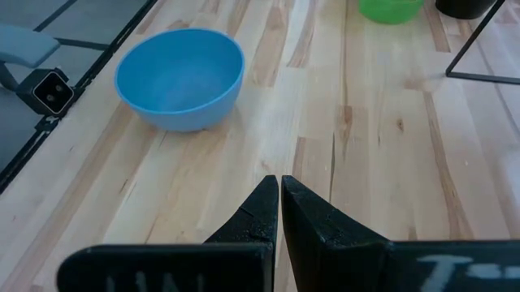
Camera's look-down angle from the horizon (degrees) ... 55°
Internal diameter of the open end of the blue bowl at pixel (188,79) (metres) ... 0.141 m
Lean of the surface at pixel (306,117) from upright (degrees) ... 90°
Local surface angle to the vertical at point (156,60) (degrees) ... 16°
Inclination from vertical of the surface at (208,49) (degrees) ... 20°
